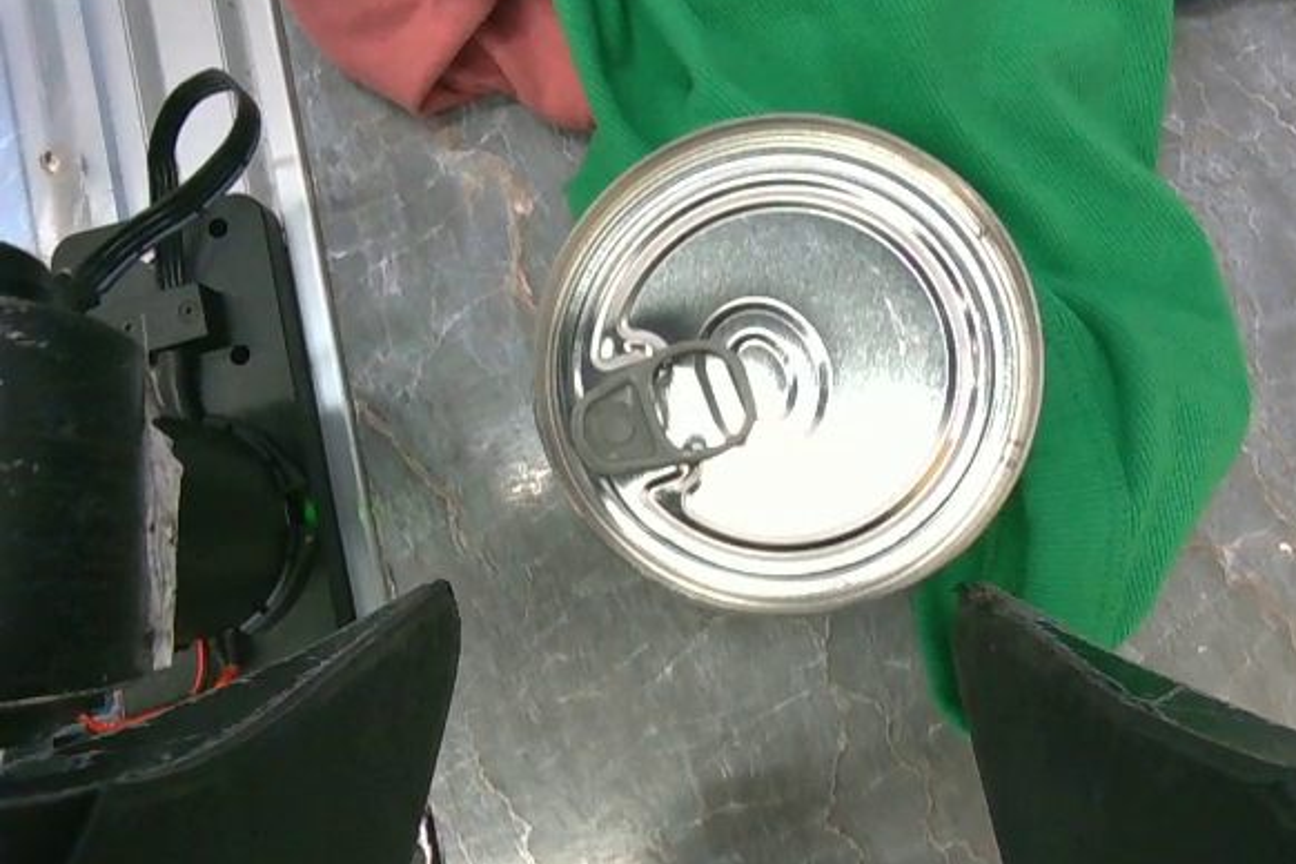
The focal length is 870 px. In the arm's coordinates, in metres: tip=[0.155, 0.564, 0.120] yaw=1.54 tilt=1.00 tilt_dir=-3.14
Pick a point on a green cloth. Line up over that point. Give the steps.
Green cloth: pixel (1003, 177)
Spot straight below the gripper: (701, 610)
Gap right in the image ≈ 0.072 m
Gap up in the image ≈ 0.108 m
Image right, in the arm's axes = (cos(yaw), sin(yaw)) = (cos(1.54), sin(1.54)) = (0.031, 1.000)
Image up, in the arm's axes = (-sin(yaw), cos(yaw)) = (-1.000, 0.031)
Move = gap right * image right + gap up * image up = 0.072 * (0.031, 1.000) + 0.108 * (-1.000, 0.031) = (-0.106, 0.075) m
Goal = tip + move = (0.155, 0.564) + (-0.106, 0.075) = (0.049, 0.639) m
Length of the move = sqrt((-0.106)^2 + 0.075^2) = 0.130 m
Already lined up (within 0.02 m)? 0.130 >= 0.02, so no
